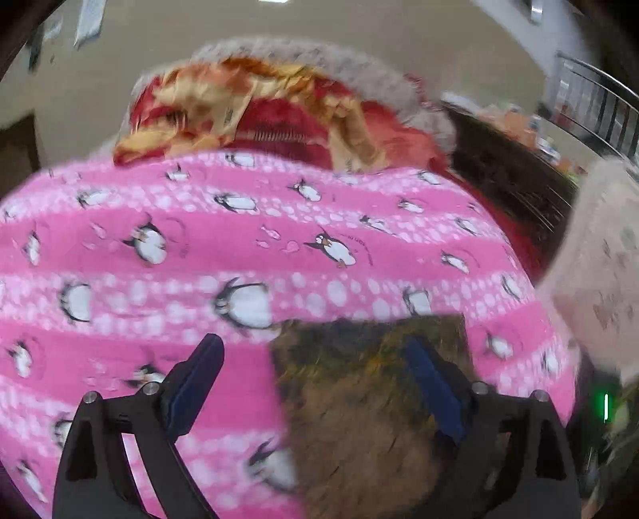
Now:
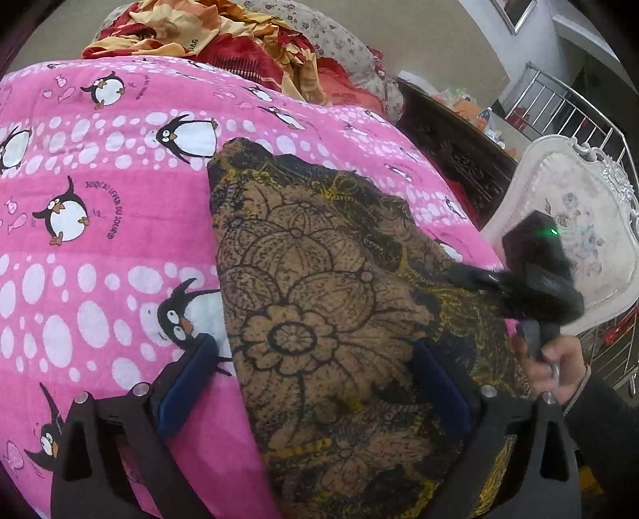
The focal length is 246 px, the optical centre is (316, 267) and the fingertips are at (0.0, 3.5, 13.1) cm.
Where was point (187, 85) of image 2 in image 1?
[228, 235]
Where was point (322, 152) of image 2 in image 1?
[373, 290]
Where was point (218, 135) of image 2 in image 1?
[271, 299]
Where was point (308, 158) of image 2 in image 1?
[359, 305]
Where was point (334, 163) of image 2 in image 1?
[385, 298]
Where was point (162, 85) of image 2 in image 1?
[203, 240]
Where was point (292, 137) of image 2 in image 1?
[342, 279]
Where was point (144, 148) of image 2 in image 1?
[206, 322]
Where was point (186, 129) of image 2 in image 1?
[240, 296]
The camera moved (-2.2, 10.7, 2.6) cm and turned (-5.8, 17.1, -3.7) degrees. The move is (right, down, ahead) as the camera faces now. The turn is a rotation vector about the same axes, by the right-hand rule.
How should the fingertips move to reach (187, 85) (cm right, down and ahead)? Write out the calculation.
In image 1: (228, 235)
Lens distortion: too large to triangulate
Estimated depth ≈ 15.6 cm
Right of the camera ≈ -11.8 cm
Down from the camera ≈ -16.8 cm
From the fingertips = (right, down, depth) − fingertips = (-11.8, -16.8, 15.6) − (0.0, 3.5, 13.1) = (-11.8, -20.3, 2.5) cm
Would closing now pinch that exact spot? no
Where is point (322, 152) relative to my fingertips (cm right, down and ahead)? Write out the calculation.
In image 1: (373, 290)
Lens distortion: too large to triangulate
Estimated depth ≈ 21.5 cm
Right of the camera ≈ 0.6 cm
Down from the camera ≈ -10.9 cm
From the fingertips = (right, down, depth) − fingertips = (0.6, -10.9, 21.5) − (0.0, 3.5, 13.1) = (0.6, -14.4, 8.4) cm
Would closing now pinch that exact spot? no
